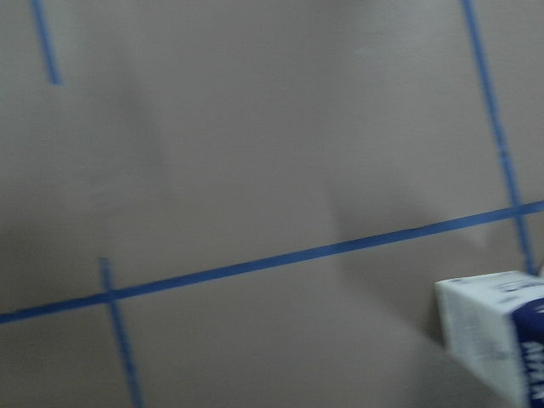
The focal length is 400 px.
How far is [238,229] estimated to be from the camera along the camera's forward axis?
385 mm

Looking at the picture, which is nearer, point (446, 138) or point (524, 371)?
point (524, 371)

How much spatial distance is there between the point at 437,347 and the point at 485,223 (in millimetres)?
130

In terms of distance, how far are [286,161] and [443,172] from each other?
15.3 cm

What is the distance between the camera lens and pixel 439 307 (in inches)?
15.27

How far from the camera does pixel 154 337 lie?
0.388m

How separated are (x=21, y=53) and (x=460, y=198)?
0.446 metres

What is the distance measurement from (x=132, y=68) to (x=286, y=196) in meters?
0.193

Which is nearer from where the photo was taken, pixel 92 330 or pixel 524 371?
pixel 524 371

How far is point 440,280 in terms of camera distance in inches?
15.23

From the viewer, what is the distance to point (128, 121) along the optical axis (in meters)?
0.380

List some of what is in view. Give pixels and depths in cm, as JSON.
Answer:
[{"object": "carton", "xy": [497, 336], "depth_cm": 31.1}]

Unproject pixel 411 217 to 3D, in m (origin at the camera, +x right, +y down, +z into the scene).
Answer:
(0.136, 0.011, 0.385)

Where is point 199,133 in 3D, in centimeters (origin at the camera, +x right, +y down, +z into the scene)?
(-7.0, -7.1, 38.1)

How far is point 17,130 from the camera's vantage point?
1.249 ft

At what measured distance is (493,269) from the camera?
0.387 metres

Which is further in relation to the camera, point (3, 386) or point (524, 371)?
point (3, 386)

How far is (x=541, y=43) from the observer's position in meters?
0.379
